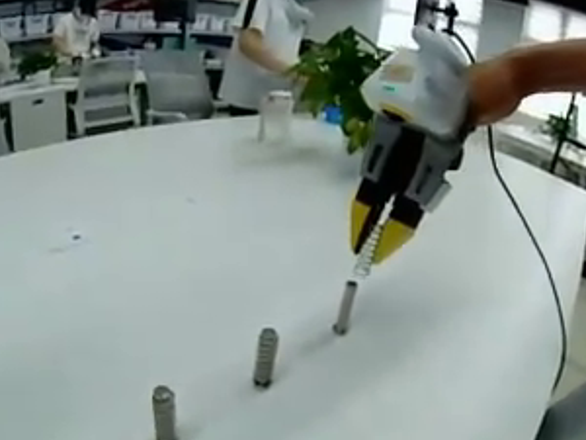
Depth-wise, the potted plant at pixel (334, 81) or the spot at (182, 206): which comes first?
The closer one is the spot at (182, 206).
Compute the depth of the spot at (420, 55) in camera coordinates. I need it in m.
Roughly 0.277 meters from the viewpoint.
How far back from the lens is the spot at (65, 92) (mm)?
I'd estimate 2528 millimeters.
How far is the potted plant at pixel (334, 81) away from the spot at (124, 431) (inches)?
Close to 29.7 inches.
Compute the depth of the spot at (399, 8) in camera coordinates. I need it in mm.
Close to 5616 millimeters.
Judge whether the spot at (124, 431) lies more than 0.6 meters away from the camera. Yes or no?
no
